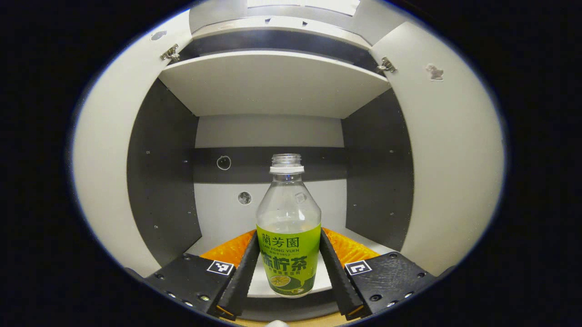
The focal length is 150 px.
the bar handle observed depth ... Not in the image
bottle position in the image ... <288, 227>
